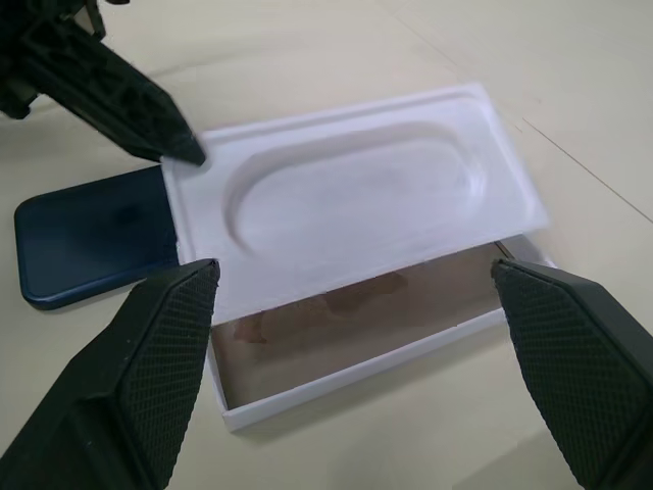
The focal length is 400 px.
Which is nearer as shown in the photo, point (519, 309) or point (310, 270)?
point (519, 309)

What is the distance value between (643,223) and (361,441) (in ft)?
0.683

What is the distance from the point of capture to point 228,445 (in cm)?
15.0

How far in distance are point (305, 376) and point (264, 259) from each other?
5.1cm

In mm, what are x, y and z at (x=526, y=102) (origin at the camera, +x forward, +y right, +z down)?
(316, 163, -113)

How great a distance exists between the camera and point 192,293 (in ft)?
0.268

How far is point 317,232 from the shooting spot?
17.3 cm

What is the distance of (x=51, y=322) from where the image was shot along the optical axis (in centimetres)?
18.4

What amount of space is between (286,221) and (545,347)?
11.5cm

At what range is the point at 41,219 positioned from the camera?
0.215 meters

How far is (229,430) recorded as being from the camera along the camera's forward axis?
15.3 centimetres

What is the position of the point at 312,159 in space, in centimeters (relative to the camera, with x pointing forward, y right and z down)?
(18.0, -0.4, -3.8)

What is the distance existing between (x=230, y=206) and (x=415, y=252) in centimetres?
8.3

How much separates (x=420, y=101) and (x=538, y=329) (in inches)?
5.69

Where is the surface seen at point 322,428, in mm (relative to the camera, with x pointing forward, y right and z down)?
(155, 1, 71)

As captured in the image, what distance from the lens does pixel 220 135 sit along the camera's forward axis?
17.4 centimetres

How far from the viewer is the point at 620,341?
0.061m

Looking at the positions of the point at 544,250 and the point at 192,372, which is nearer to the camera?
the point at 192,372

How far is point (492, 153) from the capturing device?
0.197 m

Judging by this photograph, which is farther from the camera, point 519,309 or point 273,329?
point 273,329

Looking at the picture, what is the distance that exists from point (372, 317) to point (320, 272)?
0.111 feet
